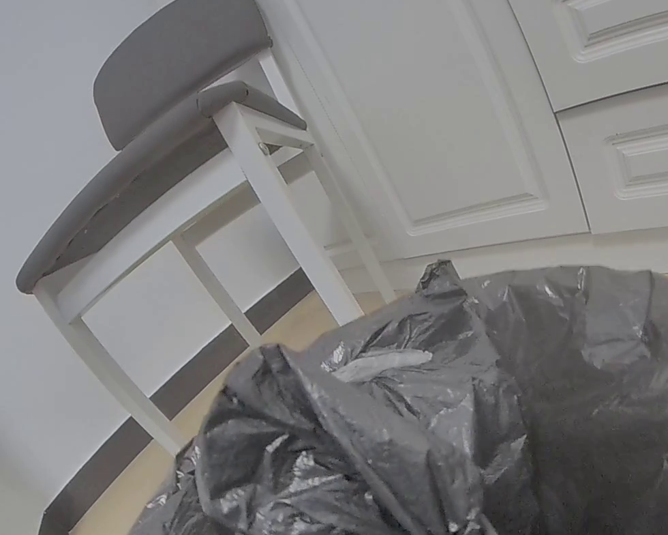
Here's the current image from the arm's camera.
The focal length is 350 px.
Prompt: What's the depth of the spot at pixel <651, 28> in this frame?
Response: ~24.4 cm

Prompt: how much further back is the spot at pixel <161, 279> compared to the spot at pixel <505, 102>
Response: ~63.9 cm

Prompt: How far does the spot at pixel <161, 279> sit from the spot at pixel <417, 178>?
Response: ~82.4 cm

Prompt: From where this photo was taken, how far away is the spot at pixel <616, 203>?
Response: ~37.4 cm

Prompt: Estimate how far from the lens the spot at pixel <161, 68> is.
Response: ~66.7 cm

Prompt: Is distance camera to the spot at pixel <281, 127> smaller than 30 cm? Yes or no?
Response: no

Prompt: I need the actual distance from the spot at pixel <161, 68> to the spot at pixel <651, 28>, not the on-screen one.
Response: ~79.4 cm

